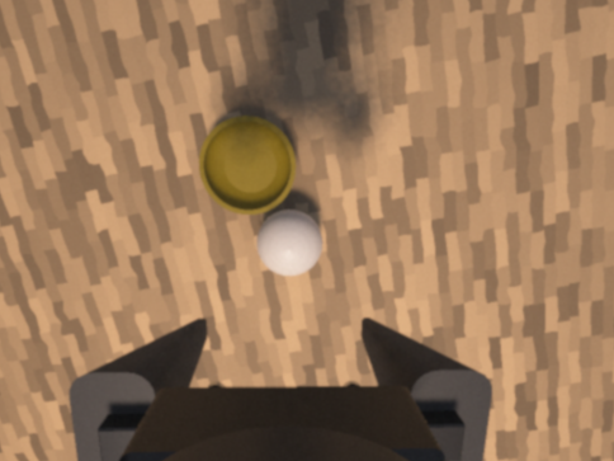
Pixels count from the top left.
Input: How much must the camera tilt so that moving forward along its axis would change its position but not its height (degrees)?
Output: 78
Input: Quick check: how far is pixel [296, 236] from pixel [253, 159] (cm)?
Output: 8.7
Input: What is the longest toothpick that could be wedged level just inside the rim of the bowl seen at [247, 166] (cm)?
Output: 7.4
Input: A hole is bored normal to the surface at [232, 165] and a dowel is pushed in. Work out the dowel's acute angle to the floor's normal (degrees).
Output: 0
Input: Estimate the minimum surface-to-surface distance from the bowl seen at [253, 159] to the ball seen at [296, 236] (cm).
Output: 0.5
